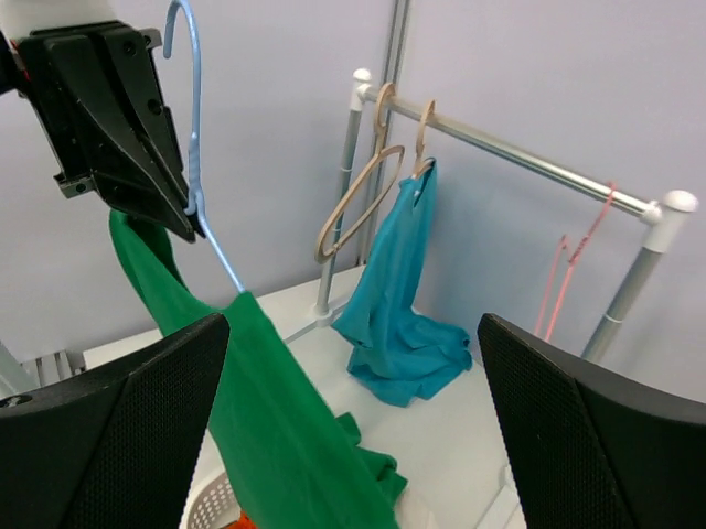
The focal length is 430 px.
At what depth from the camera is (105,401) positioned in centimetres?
7.7

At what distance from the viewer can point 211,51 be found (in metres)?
0.713

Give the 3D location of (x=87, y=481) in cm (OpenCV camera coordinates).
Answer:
(-4.6, 3.6, 7.3)

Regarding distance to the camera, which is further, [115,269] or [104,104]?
[115,269]

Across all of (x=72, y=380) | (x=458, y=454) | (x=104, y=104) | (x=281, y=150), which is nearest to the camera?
(x=72, y=380)

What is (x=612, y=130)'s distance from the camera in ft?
2.042

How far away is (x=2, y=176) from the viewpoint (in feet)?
2.069

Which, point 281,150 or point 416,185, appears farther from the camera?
point 281,150

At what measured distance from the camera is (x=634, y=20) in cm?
56.6

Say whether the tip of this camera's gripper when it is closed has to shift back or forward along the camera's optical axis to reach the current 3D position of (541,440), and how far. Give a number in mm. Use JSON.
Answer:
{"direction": "back", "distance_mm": 50}

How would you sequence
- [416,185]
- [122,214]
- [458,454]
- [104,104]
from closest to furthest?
[104,104], [122,214], [416,185], [458,454]

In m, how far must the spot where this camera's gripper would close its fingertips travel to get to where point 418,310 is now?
0.959

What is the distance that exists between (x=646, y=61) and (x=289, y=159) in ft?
2.089

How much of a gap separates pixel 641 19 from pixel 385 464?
0.708 m

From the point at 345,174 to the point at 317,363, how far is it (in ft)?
1.270

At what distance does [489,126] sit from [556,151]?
0.139 metres

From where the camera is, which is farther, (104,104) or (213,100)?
(213,100)

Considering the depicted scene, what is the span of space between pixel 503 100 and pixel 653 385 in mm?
529

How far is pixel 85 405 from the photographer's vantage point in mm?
73

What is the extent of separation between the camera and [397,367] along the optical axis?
0.859 metres

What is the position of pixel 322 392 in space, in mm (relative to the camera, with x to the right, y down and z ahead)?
(-68, 241, 829)

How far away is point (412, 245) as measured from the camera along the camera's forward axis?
0.797 metres

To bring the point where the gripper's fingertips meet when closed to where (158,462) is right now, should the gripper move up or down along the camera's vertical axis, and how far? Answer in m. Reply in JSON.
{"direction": "down", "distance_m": 0.028}

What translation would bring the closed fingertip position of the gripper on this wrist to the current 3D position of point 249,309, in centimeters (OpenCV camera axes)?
(-5.4, 0.5, 7.3)

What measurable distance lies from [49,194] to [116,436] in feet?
2.494

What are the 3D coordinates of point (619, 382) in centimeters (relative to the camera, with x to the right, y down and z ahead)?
(5.3, 2.3, 8.7)

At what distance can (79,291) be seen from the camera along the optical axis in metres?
0.790
